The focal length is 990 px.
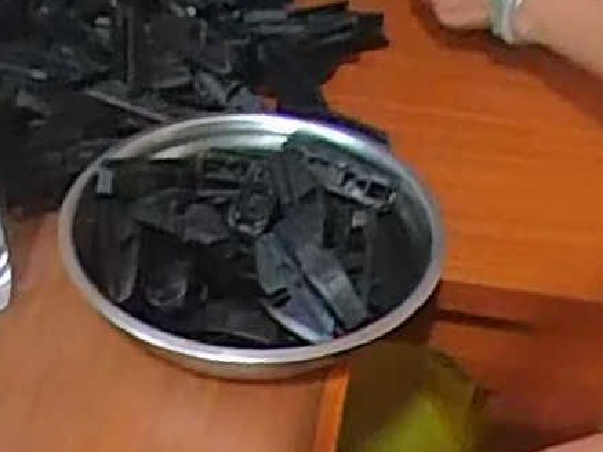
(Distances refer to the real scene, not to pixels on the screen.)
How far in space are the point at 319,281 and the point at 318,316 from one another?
1.8 centimetres

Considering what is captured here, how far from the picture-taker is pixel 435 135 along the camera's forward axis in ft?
2.42

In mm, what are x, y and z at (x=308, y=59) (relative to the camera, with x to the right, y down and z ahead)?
(5, -128, 770)

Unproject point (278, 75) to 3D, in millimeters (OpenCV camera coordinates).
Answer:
(-18, -113, 746)

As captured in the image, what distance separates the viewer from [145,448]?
1.686ft

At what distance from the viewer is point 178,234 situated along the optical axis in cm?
53.9

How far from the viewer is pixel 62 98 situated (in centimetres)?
65.0

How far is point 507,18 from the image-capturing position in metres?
0.76

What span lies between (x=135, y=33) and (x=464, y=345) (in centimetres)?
31.7

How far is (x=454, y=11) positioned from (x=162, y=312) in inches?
15.40

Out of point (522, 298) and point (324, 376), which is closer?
point (324, 376)

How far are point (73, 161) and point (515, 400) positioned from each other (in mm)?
353

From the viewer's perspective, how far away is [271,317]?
0.51 meters

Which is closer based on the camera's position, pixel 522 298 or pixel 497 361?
pixel 522 298

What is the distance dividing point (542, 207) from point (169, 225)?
0.27 meters

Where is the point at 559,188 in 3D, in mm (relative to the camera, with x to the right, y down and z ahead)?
(175, -26, 687)

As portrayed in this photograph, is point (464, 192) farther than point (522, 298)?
Yes

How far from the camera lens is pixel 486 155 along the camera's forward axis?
716mm

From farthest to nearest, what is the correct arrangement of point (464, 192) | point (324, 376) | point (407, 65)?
1. point (407, 65)
2. point (464, 192)
3. point (324, 376)

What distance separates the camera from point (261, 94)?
0.73 m

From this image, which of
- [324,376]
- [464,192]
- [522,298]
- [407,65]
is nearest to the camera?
[324,376]

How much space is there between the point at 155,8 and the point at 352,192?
24.5 cm

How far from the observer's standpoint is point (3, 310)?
0.56 meters
